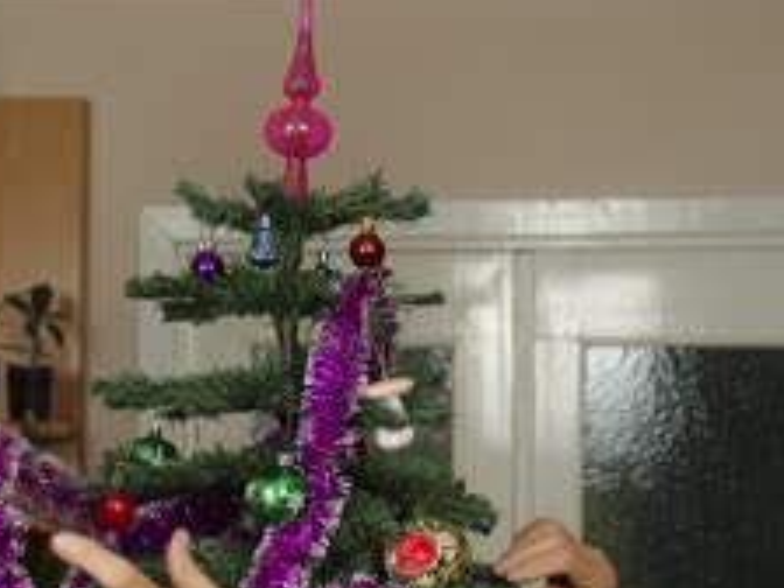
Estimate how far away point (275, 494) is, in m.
1.12
